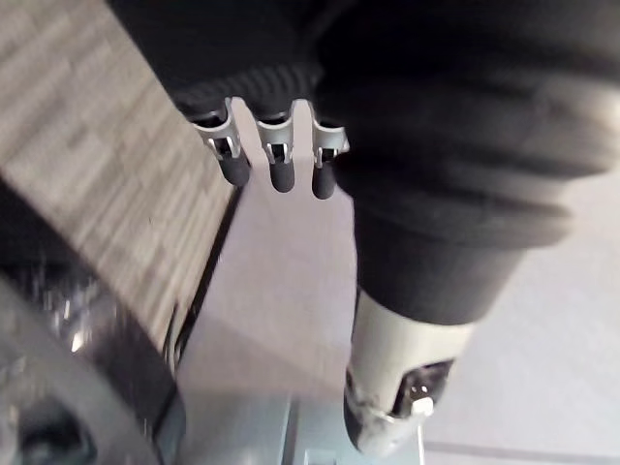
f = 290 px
**Question:** Let me check the distance from the point at <125, 18> to the point at <387, 90>.
a. 35.1 centimetres b. 16.6 centimetres c. 7.8 centimetres d. 74.2 centimetres
**Answer:** c

**Question:** Let me check the distance from the point at <164, 206> to the point at <66, 246>.
a. 95.7 centimetres b. 142.9 centimetres c. 64.1 centimetres
**Answer:** a

**Question:** Let me check the distance from the point at <55, 274> to the point at <554, 398>.
a. 107.6 centimetres b. 178.9 centimetres c. 39.0 centimetres d. 64.8 centimetres
**Answer:** a

